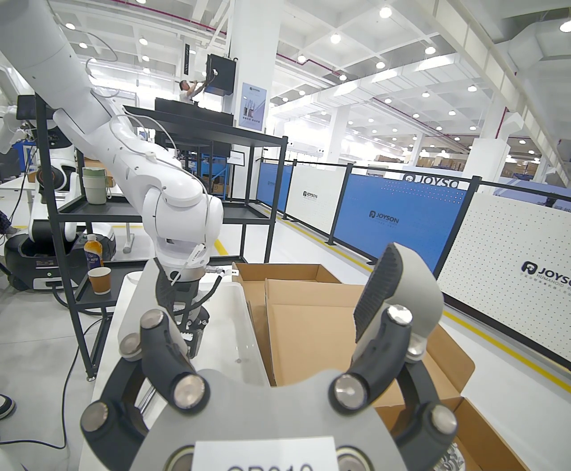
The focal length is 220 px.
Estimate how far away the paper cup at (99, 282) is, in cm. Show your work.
Actual size ≈ 10.9 cm
Edge pixels: (99, 267), (99, 294)
Size in the image = 294 - 267 = 27 px
Distance = focal length × actual size / size in the image = 220 × 10.9 / 27 = 88.8 cm
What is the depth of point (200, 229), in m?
0.33
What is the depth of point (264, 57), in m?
2.20
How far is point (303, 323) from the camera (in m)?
0.39
